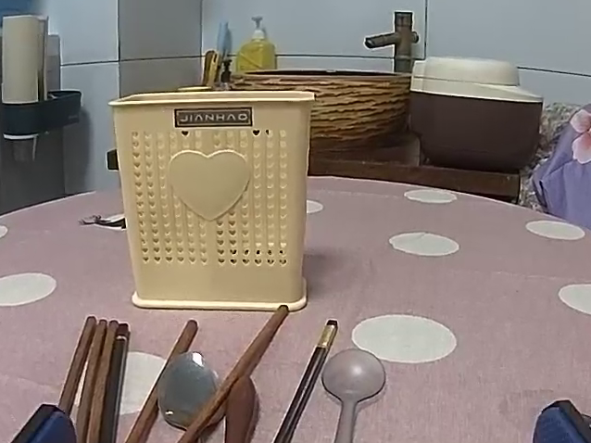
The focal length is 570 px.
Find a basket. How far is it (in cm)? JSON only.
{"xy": [360, 108], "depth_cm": 102.6}
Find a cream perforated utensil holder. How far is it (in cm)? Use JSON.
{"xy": [211, 167], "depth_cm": 38.6}
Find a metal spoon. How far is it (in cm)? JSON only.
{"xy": [350, 376], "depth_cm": 31.6}
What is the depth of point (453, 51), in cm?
131.3
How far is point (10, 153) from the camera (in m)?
1.023
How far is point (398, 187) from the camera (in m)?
0.793
